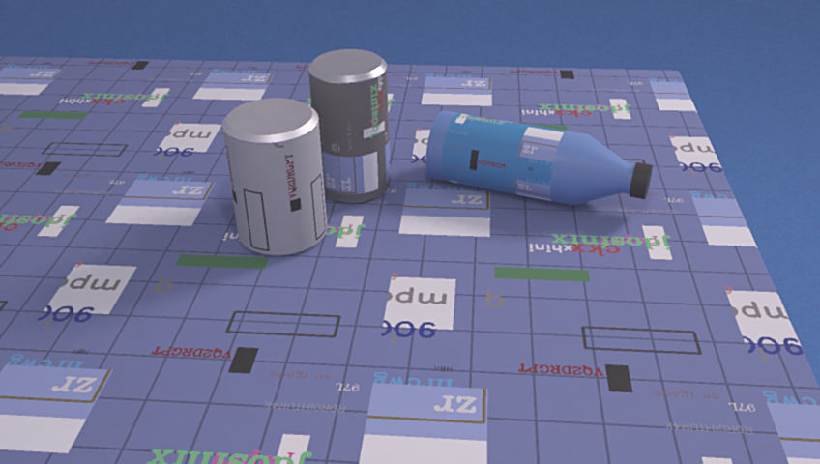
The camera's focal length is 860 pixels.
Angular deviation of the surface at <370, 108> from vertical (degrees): 0
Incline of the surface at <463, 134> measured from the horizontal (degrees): 37
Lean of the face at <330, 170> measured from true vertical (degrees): 0
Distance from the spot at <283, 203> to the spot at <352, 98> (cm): 11
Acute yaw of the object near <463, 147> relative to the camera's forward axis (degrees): 67
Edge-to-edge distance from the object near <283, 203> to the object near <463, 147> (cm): 10
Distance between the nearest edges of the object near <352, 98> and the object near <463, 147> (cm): 3
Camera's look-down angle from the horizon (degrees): 33
